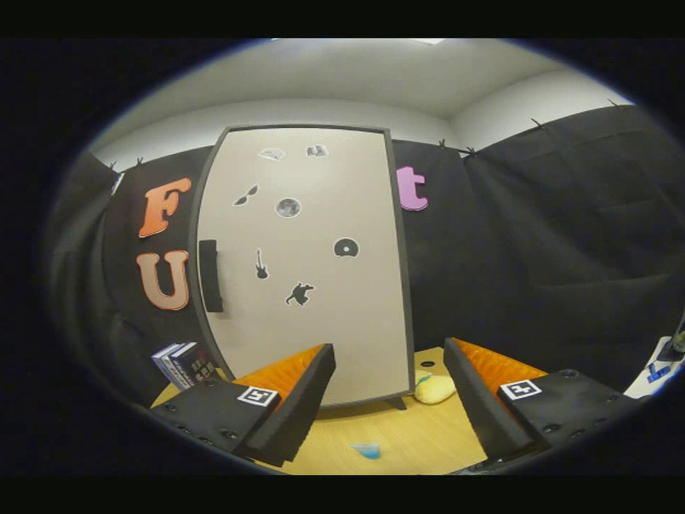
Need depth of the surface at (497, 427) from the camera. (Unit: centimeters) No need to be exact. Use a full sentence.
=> In this image, the depth of the surface at (497, 427) is roughly 4 cm.
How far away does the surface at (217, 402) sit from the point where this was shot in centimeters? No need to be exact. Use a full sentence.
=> Measured from the camera, the surface at (217, 402) is 6 cm away.
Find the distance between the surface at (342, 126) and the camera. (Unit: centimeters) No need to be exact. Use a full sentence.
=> The distance from the camera to the surface at (342, 126) is 42 cm.
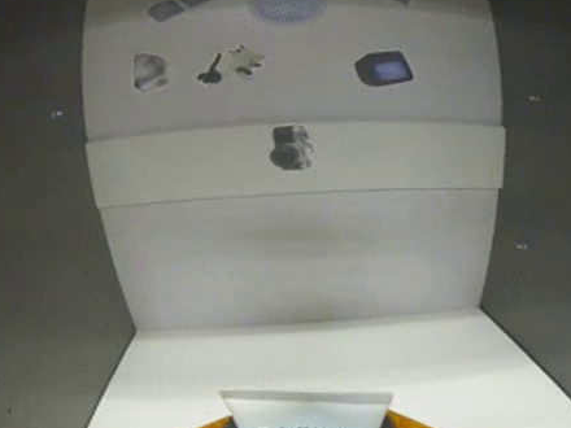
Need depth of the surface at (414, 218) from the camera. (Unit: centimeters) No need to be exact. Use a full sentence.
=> In this image, the depth of the surface at (414, 218) is roughly 39 cm.
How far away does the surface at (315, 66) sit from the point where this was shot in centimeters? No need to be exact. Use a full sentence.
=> Measured from the camera, the surface at (315, 66) is 36 cm away.
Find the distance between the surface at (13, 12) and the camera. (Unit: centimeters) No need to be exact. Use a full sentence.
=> The distance from the camera to the surface at (13, 12) is 22 cm.
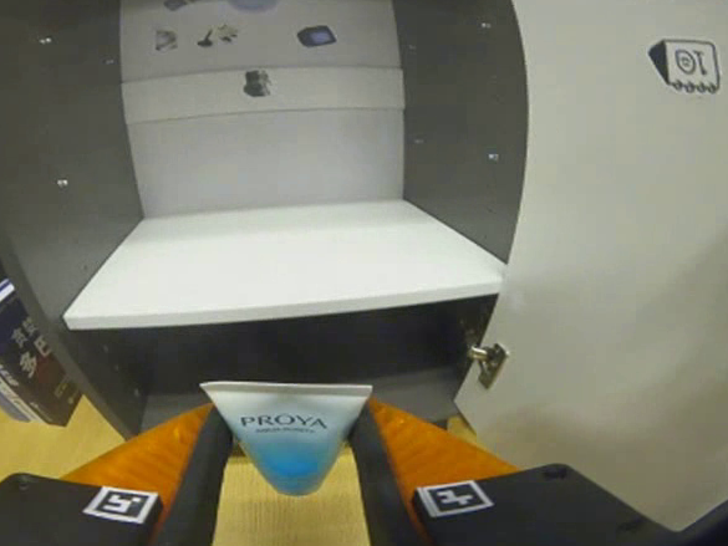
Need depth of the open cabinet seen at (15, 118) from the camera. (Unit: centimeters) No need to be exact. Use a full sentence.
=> In this image, the depth of the open cabinet seen at (15, 118) is roughly 19 cm.
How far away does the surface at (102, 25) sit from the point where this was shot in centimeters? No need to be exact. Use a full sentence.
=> Measured from the camera, the surface at (102, 25) is 32 cm away.
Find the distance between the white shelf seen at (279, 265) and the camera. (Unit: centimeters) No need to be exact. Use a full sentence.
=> The distance from the camera to the white shelf seen at (279, 265) is 39 cm.
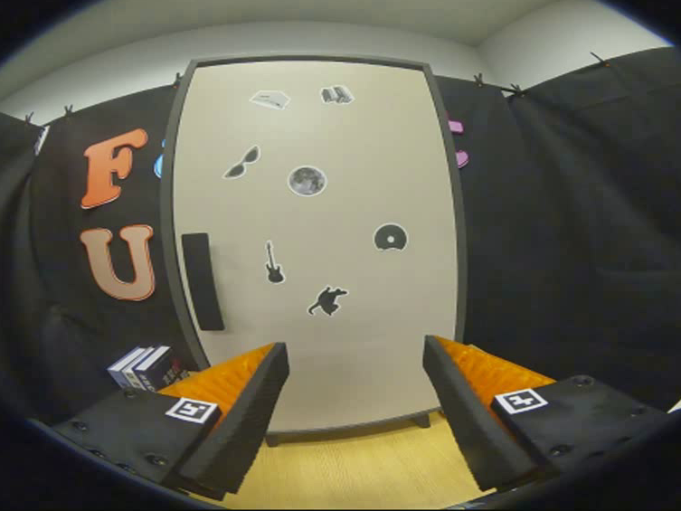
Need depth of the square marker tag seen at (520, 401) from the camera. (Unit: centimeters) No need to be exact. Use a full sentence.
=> In this image, the depth of the square marker tag seen at (520, 401) is roughly 7 cm.
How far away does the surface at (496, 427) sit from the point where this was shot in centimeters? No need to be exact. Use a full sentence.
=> Measured from the camera, the surface at (496, 427) is 7 cm away.
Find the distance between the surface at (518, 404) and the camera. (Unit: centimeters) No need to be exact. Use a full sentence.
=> The distance from the camera to the surface at (518, 404) is 7 cm.
